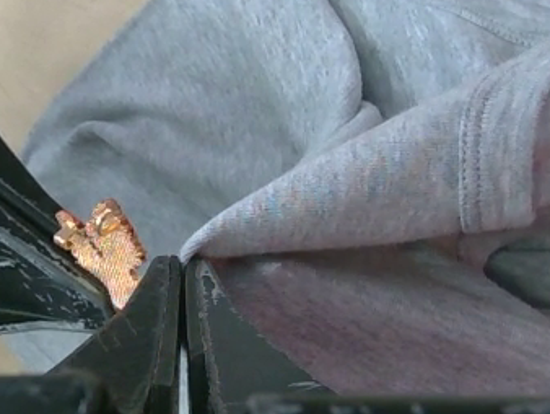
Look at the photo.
<question>Quick one: depth of the point at x=114, y=165?
(A) 325mm
(B) 227mm</question>
<answer>A</answer>
<question>Depth check: is the point at x=114, y=242 in front of the point at x=433, y=263 from the camera's point of view?
(A) No
(B) Yes</question>
<answer>B</answer>
<question>Assess if the point at x=235, y=321 is at a larger distance from the camera than the point at x=57, y=246.
(A) Yes
(B) No</question>
<answer>B</answer>
